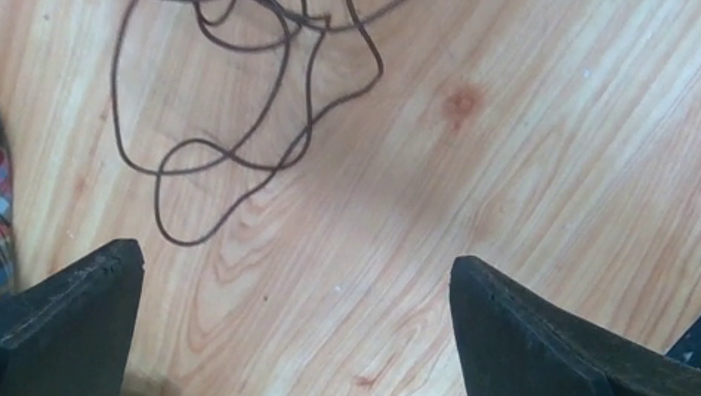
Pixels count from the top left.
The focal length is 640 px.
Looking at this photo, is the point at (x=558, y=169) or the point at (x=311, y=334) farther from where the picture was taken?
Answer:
point at (x=311, y=334)
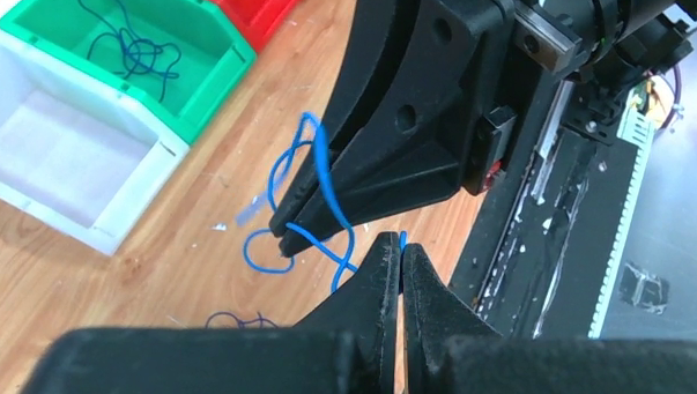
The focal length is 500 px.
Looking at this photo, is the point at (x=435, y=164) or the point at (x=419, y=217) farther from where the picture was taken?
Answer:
point at (x=419, y=217)
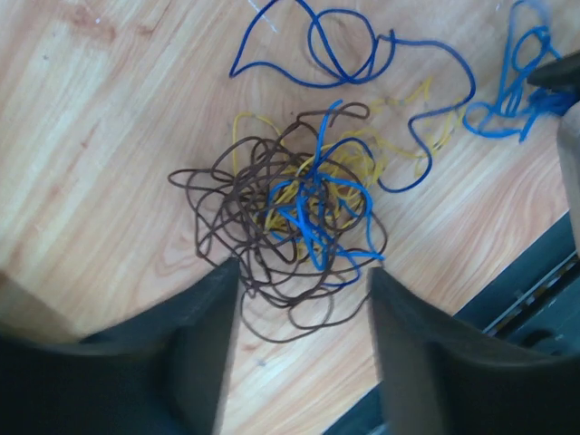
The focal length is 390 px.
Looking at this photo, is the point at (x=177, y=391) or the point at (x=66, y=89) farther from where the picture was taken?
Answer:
point at (x=66, y=89)
